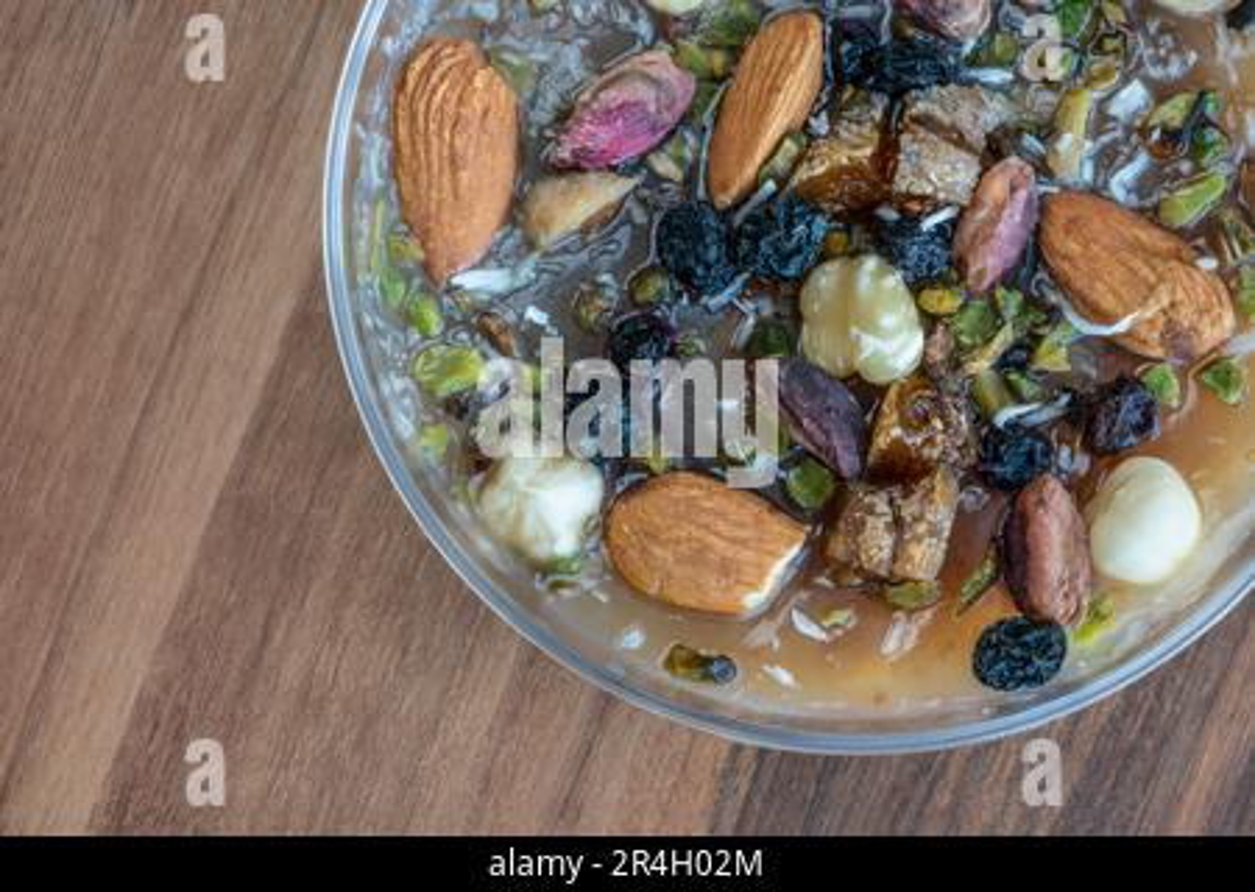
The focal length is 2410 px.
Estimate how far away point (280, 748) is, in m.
0.26
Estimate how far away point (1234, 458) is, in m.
0.25
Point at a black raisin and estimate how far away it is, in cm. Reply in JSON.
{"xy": [1019, 653], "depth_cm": 24.3}
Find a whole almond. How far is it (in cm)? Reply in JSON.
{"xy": [455, 154], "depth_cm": 24.3}
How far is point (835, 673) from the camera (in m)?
0.25
